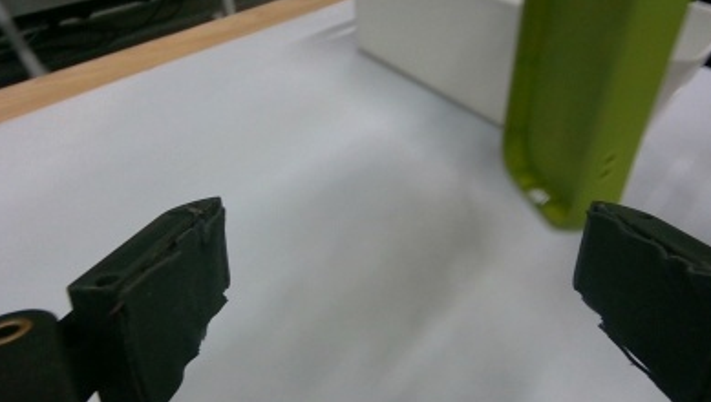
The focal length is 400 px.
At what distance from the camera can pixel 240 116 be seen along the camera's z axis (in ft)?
1.079

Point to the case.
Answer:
(589, 86)

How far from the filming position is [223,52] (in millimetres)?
401

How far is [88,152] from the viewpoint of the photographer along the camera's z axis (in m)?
0.297

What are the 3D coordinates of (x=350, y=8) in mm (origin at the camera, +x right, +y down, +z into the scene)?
(-6, -229, 473)

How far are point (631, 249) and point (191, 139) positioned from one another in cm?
30.0

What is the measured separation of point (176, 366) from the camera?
7.2 centimetres

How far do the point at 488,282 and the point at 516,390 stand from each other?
59 mm

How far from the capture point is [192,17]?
1891mm

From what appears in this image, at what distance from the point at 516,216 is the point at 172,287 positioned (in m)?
0.232

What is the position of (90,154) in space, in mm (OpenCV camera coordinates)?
(-195, -34, 295)

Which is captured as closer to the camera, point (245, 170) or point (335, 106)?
point (245, 170)

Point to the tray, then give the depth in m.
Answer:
(435, 41), 0.318 m

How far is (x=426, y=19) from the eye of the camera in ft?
1.027

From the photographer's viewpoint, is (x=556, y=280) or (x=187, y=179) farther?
(x=187, y=179)

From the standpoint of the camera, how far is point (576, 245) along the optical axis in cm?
24.2

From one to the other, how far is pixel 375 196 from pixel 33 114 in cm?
29.2

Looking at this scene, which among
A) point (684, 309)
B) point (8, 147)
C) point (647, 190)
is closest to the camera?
point (684, 309)

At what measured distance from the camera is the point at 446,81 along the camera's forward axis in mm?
332
